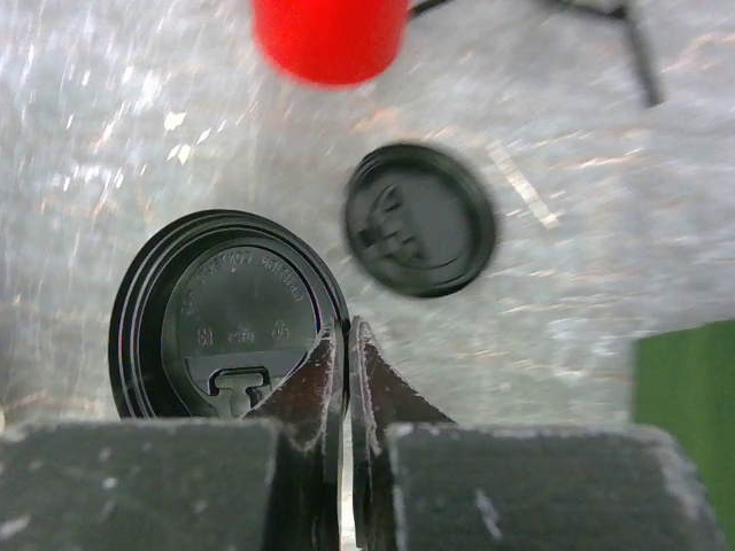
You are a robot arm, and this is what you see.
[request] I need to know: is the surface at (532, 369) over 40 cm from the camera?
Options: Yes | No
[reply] No
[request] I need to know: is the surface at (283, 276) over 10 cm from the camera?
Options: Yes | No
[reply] Yes
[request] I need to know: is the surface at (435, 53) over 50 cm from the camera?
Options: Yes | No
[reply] No
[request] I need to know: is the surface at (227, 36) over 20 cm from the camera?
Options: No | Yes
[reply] Yes
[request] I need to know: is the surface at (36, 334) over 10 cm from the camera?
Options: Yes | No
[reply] Yes
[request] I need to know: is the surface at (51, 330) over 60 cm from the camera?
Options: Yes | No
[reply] No
